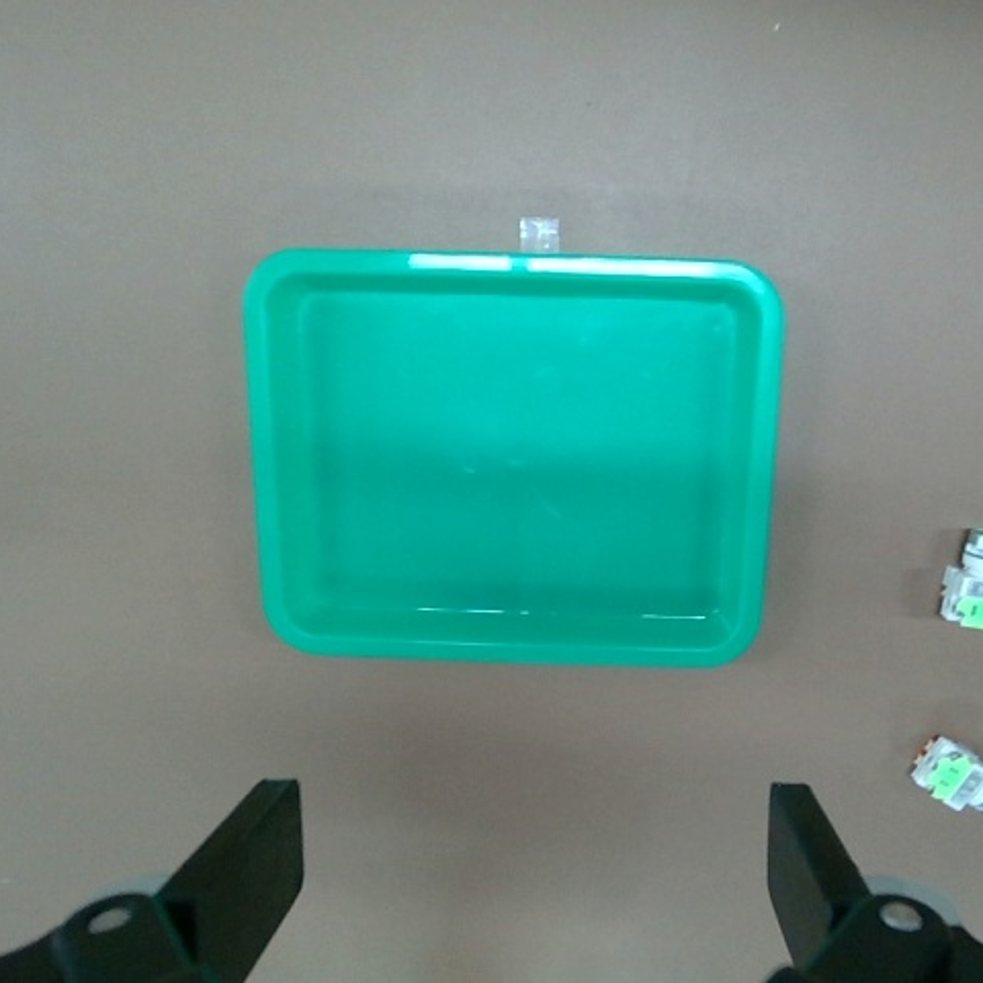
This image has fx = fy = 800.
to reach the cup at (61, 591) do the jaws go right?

No cup in view, so I can't say.

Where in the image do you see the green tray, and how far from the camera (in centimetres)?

(521, 463), 53.6 centimetres

